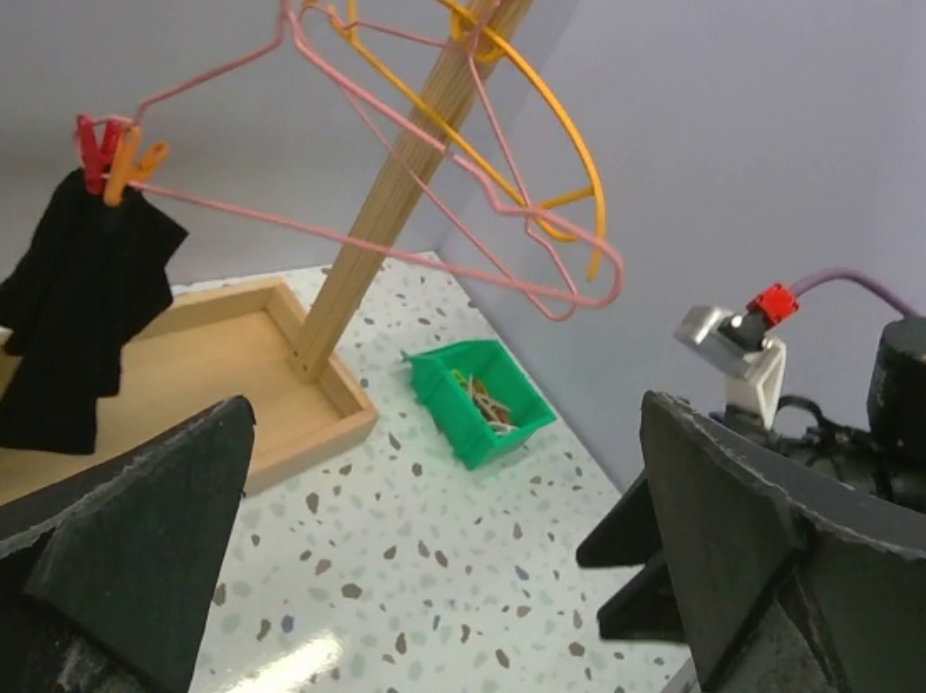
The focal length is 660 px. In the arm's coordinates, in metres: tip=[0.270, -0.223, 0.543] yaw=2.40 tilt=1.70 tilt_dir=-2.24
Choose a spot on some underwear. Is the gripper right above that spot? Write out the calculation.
Underwear: pixel (81, 305)
Spot straight below the gripper: below the image
Error right in the image: about -0.160 m
Error up in the image: about 0.246 m
Image right, in the arm's axes = (cos(yaw), sin(yaw)) = (cos(2.40), sin(2.40)) = (-0.737, 0.675)
Image up, in the arm's axes = (-sin(yaw), cos(yaw)) = (-0.675, -0.737)
Move = error right * image right + error up * image up = -0.160 * (-0.737, 0.675) + 0.246 * (-0.675, -0.737) = (-0.048, -0.289) m
Goal = tip + move = (0.270, -0.223) + (-0.048, -0.289) = (0.222, -0.512) m
Length of the move = sqrt((-0.048)^2 + (-0.289)^2) = 0.293 m
Lined up (within 0.02 m)? 0.293 >= 0.02, so no
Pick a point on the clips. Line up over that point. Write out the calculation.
Clips: pixel (121, 161)
Spot straight below the gripper: below the image
Error right in the image: about -0.161 m
Error up in the image: about 0.277 m
Image right, in the arm's axes = (cos(yaw), sin(yaw)) = (cos(2.40), sin(2.40)) = (-0.737, 0.675)
Image up, in the arm's axes = (-sin(yaw), cos(yaw)) = (-0.675, -0.737)
Move = error right * image right + error up * image up = -0.161 * (-0.737, 0.675) + 0.277 * (-0.675, -0.737) = (-0.068, -0.313) m
Goal = tip + move = (0.270, -0.223) + (-0.068, -0.313) = (0.202, -0.536) m
Length of the move = sqrt((-0.068)^2 + (-0.313)^2) = 0.320 m
Lined up already (within 0.02 m)? 0.320 >= 0.02, so no
